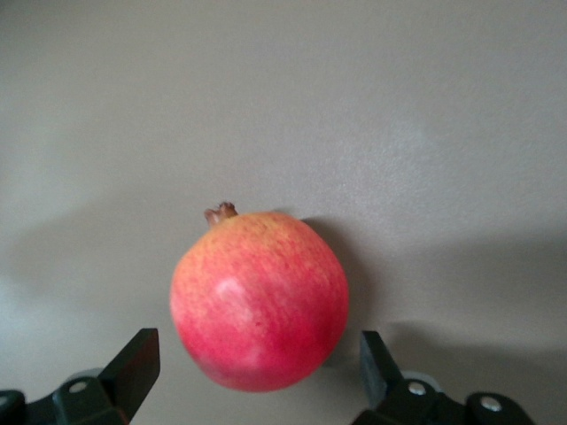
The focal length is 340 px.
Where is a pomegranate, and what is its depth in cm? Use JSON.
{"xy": [259, 297], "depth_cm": 12.6}
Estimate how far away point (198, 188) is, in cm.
22.2
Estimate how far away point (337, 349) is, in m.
0.181
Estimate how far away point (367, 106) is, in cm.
17.2
